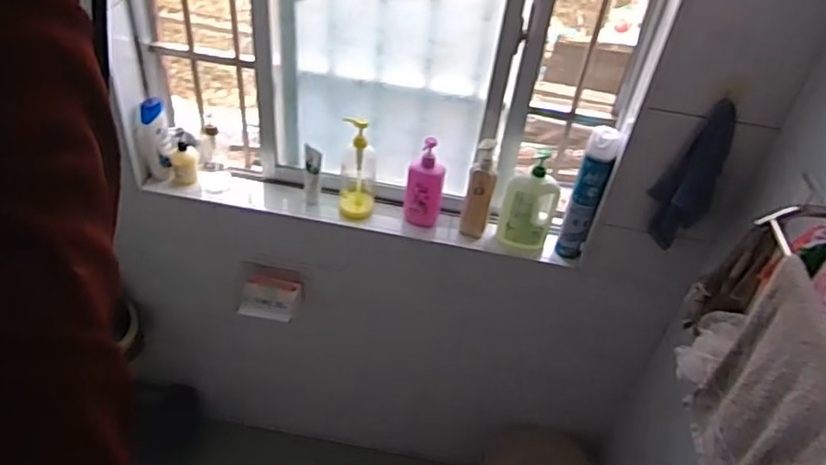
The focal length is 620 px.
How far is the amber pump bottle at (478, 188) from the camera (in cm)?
150.8
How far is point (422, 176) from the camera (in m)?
1.503
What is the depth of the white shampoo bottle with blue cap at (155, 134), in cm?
157.5
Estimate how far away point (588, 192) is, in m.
1.418
